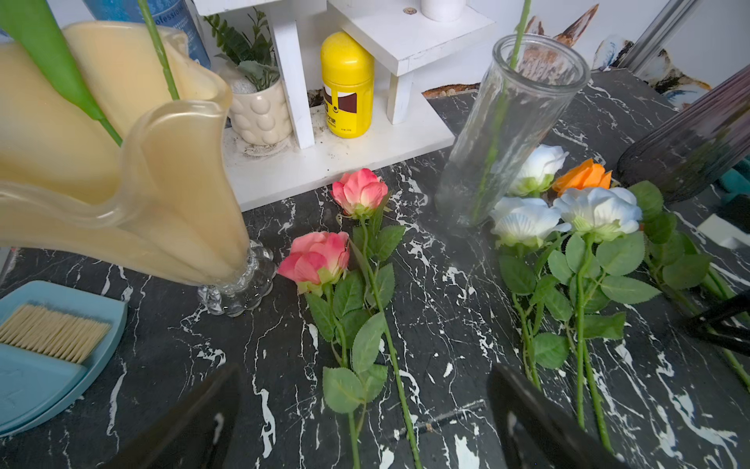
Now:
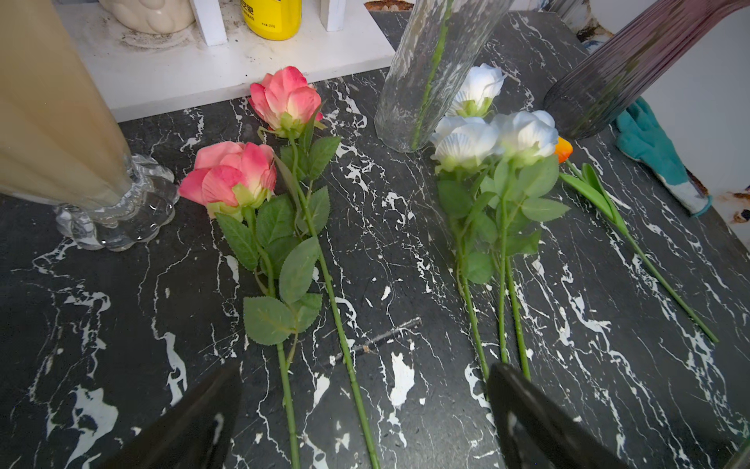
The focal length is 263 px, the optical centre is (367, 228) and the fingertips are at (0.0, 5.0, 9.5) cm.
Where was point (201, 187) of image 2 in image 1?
[294, 268]
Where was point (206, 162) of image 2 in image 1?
[298, 248]
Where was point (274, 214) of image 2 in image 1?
[347, 288]
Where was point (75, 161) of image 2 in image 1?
[221, 261]
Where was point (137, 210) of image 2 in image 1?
[247, 284]
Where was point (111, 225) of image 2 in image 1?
[230, 295]
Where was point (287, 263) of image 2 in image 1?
[358, 337]
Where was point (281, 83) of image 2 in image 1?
[356, 180]
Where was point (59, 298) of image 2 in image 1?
[194, 352]
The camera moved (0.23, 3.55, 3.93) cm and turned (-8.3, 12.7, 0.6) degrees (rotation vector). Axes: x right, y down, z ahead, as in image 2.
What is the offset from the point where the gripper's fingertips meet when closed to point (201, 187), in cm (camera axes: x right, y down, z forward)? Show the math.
Match in image 1: (294, 268)
Lens distortion: small, but non-square pixels can throw off triangulation
Estimated depth ≈ 23.3 cm
Right of the camera = (x − centre x) × depth / focal length = (201 − 367) × 23.3 / 263 = -14.7 cm
Down from the camera = (y − centre y) × depth / focal length = (187 − 228) × 23.3 / 263 = -3.6 cm
From the fingertips = (right, down, depth) − fingertips = (-14.7, -3.6, 23.3) − (0.0, 5.0, 9.5) = (-14.7, -8.6, 13.8) cm
Is that point where the fingertips would close? no
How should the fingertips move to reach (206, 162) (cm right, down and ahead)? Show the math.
Match in image 1: (298, 248)
Lens distortion: small, but non-square pixels can throw off triangulation
Estimated depth ≈ 23.1 cm
Right of the camera ≈ -14.2 cm
Down from the camera ≈ -5.4 cm
From the fingertips = (right, down, depth) − fingertips = (-14.2, -5.4, 23.1) − (0.0, 5.0, 9.5) = (-14.2, -10.4, 13.6) cm
Is that point where the fingertips would close? no
